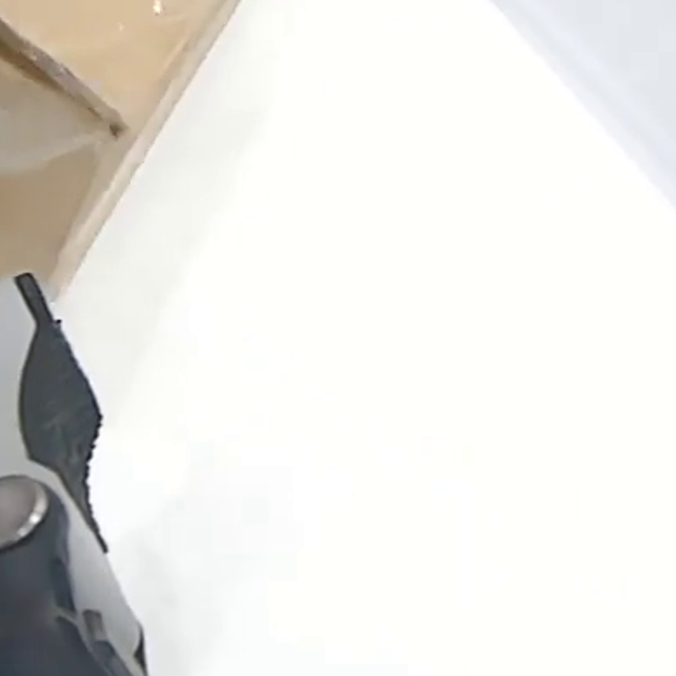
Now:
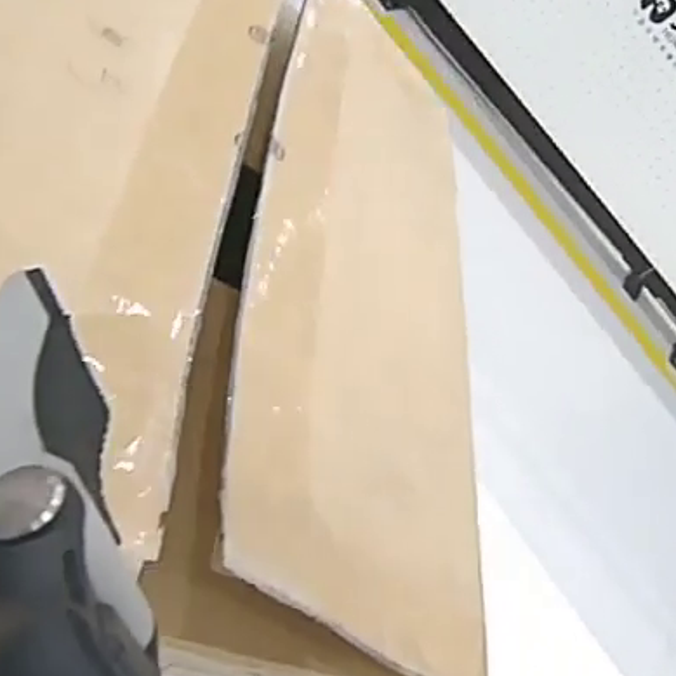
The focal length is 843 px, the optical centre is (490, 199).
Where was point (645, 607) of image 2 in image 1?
out of view
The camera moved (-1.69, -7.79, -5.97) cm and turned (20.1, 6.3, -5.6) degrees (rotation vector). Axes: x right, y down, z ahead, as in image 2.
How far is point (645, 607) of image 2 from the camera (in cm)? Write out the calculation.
Match in image 1: out of view, so can't triangulate
Depth by eye ~ 161.9 cm
